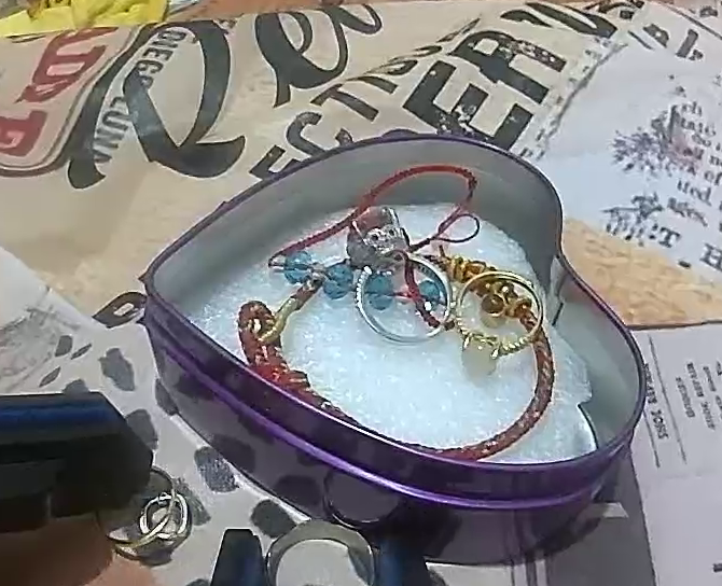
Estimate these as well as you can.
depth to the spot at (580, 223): 20.0 cm
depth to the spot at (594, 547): 12.7 cm
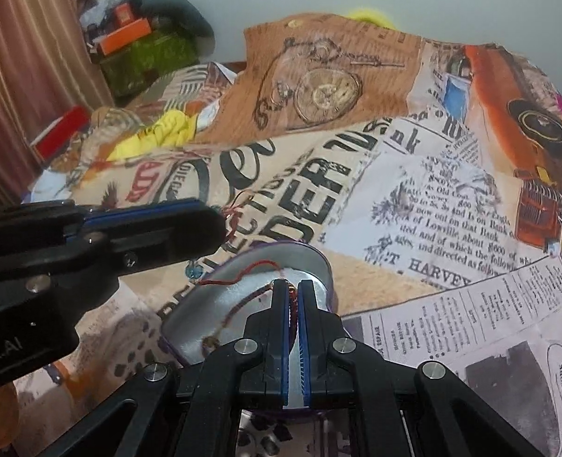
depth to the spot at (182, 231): 9.5 cm
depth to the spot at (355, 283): 18.6 cm
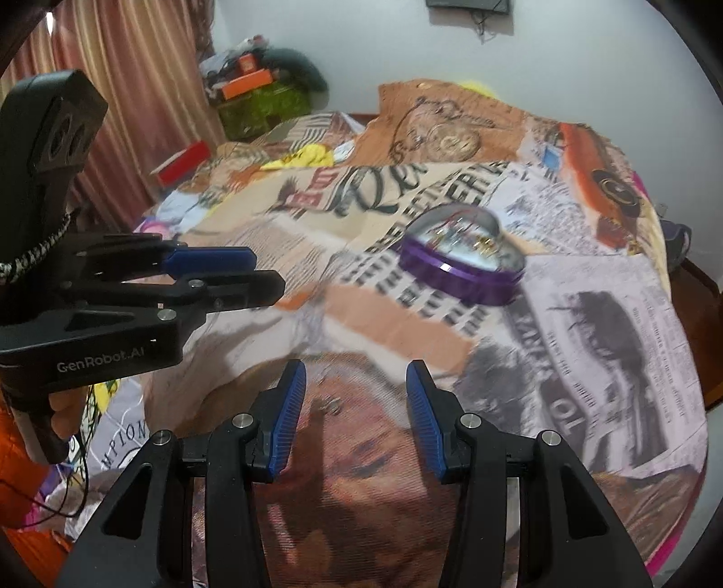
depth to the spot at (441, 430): 7.3 cm
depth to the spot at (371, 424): 13.3 cm
